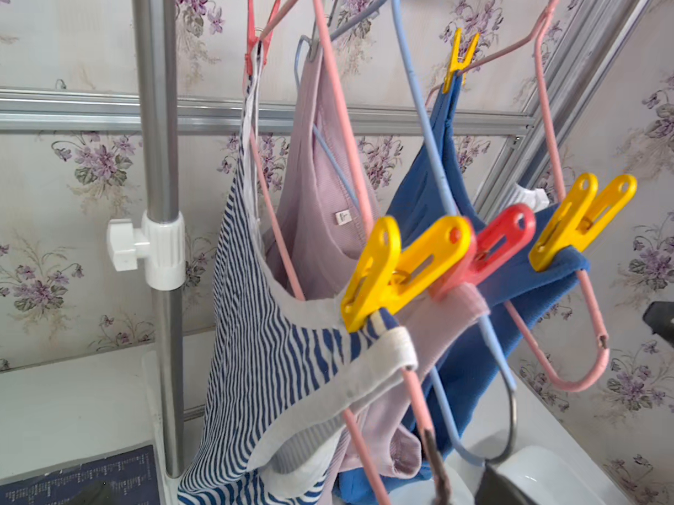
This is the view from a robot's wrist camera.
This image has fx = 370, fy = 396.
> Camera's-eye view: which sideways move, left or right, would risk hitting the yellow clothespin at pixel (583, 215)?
right
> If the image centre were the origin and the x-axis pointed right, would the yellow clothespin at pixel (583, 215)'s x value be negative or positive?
positive
